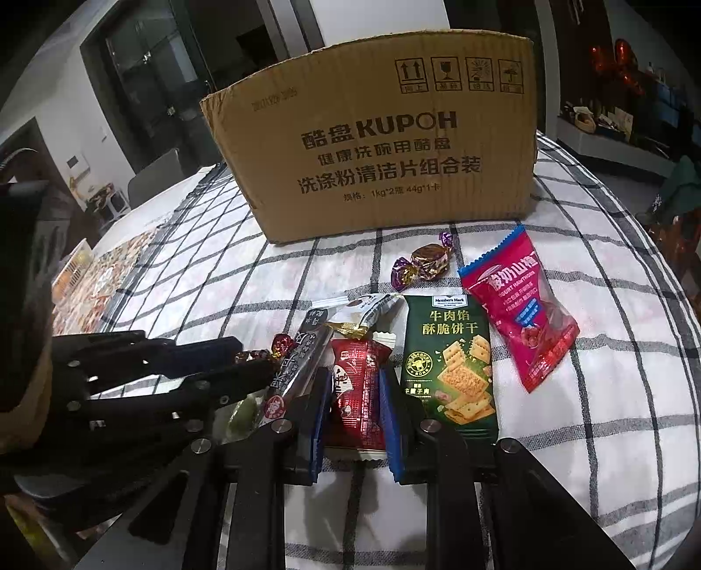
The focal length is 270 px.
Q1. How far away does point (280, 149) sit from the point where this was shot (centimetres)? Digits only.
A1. 16.4

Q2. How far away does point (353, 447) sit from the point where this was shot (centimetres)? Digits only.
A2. 10.1

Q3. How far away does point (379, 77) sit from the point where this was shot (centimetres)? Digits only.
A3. 11.9

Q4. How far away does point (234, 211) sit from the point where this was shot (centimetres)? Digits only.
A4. 33.4

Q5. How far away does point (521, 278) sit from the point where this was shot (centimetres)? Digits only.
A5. 11.7

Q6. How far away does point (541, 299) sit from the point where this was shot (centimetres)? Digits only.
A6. 11.2

